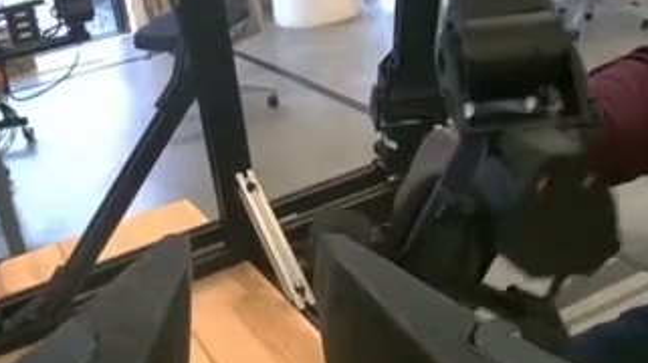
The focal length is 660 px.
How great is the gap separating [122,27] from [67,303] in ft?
13.12

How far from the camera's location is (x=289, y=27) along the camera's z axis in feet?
16.72

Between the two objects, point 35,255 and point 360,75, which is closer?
point 35,255

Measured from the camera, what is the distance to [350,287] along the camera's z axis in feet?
0.29

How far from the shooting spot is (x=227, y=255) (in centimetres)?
73.2

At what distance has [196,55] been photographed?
62.8 cm

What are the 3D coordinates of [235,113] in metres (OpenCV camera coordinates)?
(-0.093, -0.070, 0.674)

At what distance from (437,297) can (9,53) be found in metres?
1.95

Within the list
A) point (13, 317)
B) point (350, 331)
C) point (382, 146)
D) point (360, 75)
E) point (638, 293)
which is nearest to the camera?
point (350, 331)

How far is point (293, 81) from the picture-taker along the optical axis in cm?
391.9

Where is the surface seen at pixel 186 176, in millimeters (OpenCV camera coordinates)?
(-590, -21, 2751)

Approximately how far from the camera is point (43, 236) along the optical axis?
2.43 m

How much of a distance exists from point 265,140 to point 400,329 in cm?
312.2

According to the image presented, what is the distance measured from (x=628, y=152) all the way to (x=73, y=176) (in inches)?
107.37

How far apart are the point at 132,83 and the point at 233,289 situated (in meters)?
3.68

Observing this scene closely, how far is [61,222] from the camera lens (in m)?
2.52

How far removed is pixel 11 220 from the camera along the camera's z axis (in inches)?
97.58

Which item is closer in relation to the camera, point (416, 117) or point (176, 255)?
point (176, 255)

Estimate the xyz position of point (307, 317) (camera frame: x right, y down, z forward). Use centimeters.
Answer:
(-1.8, 13.1, 64.9)

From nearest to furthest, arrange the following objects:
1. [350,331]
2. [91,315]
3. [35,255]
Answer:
[91,315] → [350,331] → [35,255]

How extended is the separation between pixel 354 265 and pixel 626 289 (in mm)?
2092

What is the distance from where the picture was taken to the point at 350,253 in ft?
0.32

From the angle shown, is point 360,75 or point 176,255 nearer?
point 176,255
